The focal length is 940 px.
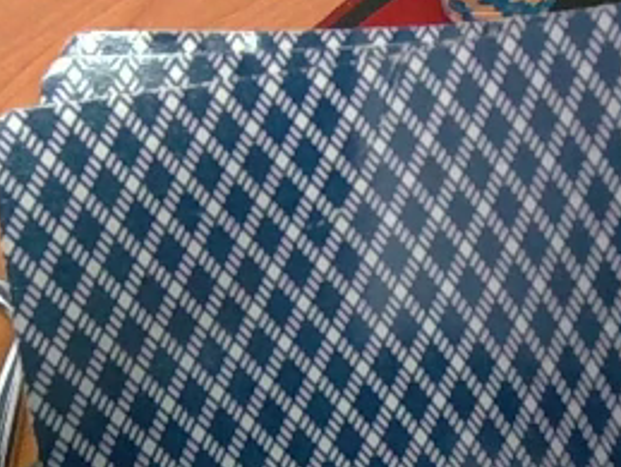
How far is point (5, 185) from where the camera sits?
0.070 metres

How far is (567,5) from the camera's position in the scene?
315 mm

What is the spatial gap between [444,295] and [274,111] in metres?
0.018

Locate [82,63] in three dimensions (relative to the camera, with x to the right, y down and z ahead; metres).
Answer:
(-0.017, -0.013, 0.072)

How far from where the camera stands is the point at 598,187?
6.5cm

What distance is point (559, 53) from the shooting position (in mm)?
65

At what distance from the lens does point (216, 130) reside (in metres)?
0.068

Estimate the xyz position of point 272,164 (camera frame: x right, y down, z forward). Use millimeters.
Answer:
(-3, -5, 68)

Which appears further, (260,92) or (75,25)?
(75,25)

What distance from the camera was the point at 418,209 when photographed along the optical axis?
68 mm

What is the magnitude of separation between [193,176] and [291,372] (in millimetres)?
16

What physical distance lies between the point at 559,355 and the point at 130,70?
0.125ft

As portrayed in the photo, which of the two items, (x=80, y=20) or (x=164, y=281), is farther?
(x=80, y=20)

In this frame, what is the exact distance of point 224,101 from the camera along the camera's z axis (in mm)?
68

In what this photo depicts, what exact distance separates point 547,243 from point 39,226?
37mm

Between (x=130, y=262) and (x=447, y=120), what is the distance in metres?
0.025

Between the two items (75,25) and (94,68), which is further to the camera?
(75,25)

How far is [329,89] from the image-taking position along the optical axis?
2.65 inches

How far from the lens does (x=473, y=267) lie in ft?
0.223

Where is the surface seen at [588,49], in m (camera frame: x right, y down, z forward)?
(0.019, -0.013, 0.064)

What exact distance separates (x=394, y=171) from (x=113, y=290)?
0.023 m
